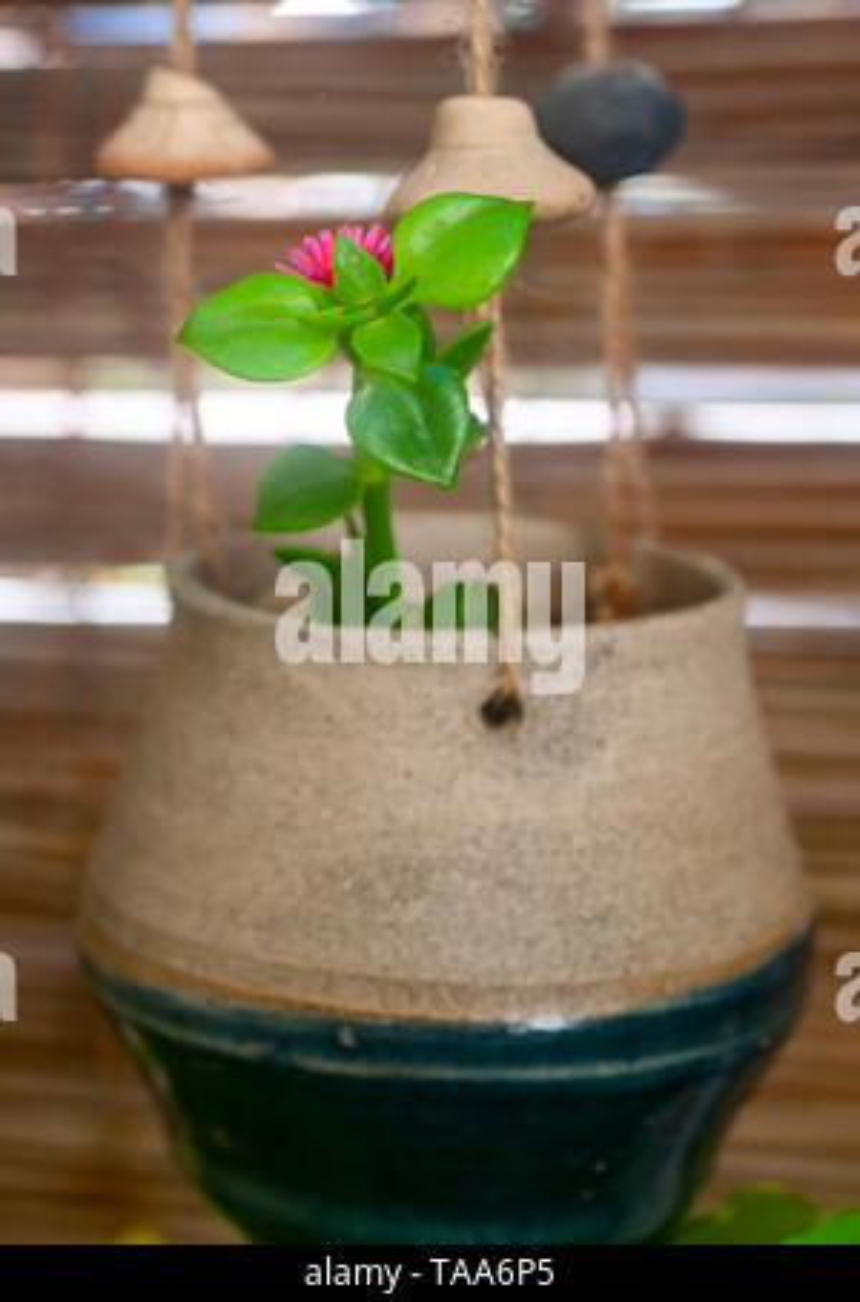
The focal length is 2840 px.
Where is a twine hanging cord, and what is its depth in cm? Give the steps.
Pixel: (187, 402)
Opposite edges: (173, 187), (213, 580)
Span in the image = sqrt((213 - 173)^2 + (580 - 187)^2) = 395 px
True span: about 7.4 cm
Depth = focal length * true span / span in the image = 2840 * 7.4 / 395 = 53.2 cm
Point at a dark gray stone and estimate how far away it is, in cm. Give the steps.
Pixel: (612, 119)
Opposite edges: (537, 113), (683, 124)
Span in the image = sqrt((683 - 537)^2 + (124 - 113)^2) = 146 px
True span: about 2.6 cm
Depth = focal length * true span / span in the image = 2840 * 2.6 / 146 = 50.6 cm
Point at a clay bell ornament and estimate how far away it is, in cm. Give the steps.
Pixel: (494, 159)
Opposite edges: (431, 147), (591, 184)
Span in the image = sqrt((591 - 431)^2 + (184 - 147)^2) = 164 px
True span: about 2.7 cm
Depth = focal length * true span / span in the image = 2840 * 2.7 / 164 = 46.8 cm
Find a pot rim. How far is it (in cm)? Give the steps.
Pixel: (597, 632)
Opposite edges: (167, 575), (746, 592)
Span in the image = sqrt((746 - 167)^2 + (592 - 575)^2) = 579 px
True span: about 9.7 cm
Depth = focal length * true span / span in the image = 2840 * 9.7 / 579 = 47.6 cm
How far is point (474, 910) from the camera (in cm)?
44.0
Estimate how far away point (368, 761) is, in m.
0.44
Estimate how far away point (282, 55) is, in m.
0.61
